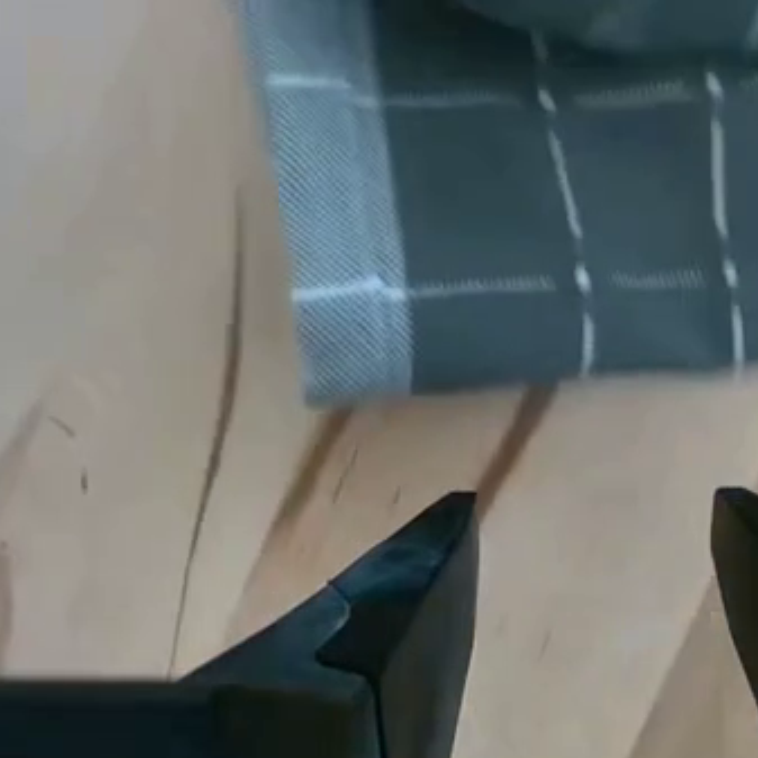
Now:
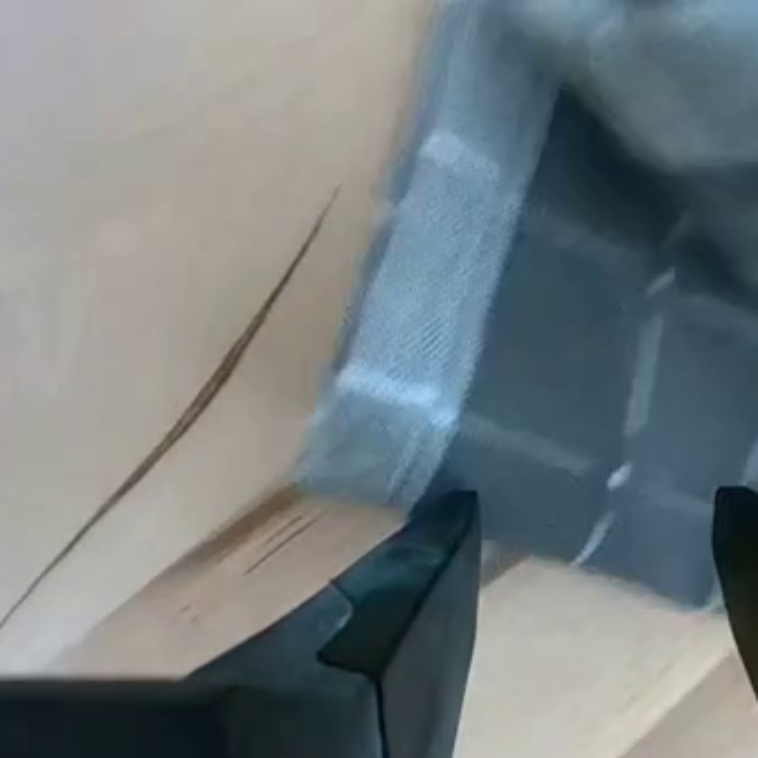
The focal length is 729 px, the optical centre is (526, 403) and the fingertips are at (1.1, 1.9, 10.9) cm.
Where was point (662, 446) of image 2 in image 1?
[615, 235]
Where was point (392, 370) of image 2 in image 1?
[333, 278]
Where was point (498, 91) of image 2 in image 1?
[306, 19]
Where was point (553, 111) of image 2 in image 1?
[370, 10]
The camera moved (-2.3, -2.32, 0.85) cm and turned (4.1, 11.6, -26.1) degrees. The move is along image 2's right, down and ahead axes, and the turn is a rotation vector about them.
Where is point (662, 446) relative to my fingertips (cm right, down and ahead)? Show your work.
Match in image 1: (615, 235)
Lens distortion: small
Corrected for the turn = (615, 235) rotated by (-4.1, -11.6, 26.1) degrees = (523, 311)
Shift in x = 523 - 662 = -139 px
Pixels from centre = 523 - 526 = -3 px
Depth = (focal length * move right - pixels from centre * move ahead) / shift = (729 * (-2.3) - (-3) * 0.85) / (-139) = (-1676.7 - (-2.55)) / (-139) = -1674.15 / (-139) = 12.0 cm
Right of the camera = (x - centre x) * depth / focal length = (662 - 526) * 12.0 / 729 = 2.2 cm
Down from the camera = (y - centre y) * depth / focal length = (446 - 403) * 12.0 / 729 = 0.7 cm
Offset = (right, down, depth) - fingertips = (2.2, 0.7, 12.0) - (1.1, 1.9, 10.9) = (1.1, -1.2, 1.1) cm
Between the fingers? no
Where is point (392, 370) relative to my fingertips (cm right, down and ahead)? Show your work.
Match in image 1: (333, 278)
Lens distortion: small
Corrected for the turn = (333, 278) rotated by (-4.1, -11.6, 26.1) degrees = (243, 213)
Shift in y = 213 - 370 = -157 px
Pixels from centre = 213 - 403 = -190 px
Depth = (focal length * move down - pixels from centre * move ahead) / shift = (729 * (-2.32) - (-190) * 0.85) / (-157) = (-1691.28 - (-161.5)) / (-157) = -1529.78 / (-157) = 9.7 cm
Right of the camera = (x - centre x) * depth / focal length = (392 - 526) * 9.7 / 729 = -1.8 cm
Down from the camera = (y - centre y) * depth / focal length = (370 - 403) * 9.7 / 729 = -0.4 cm
Offset = (right, down, depth) - fingertips = (-1.8, -0.4, 9.7) - (1.1, 1.9, 10.9) = (-2.9, -2.3, -1.2) cm
Between the fingers? no
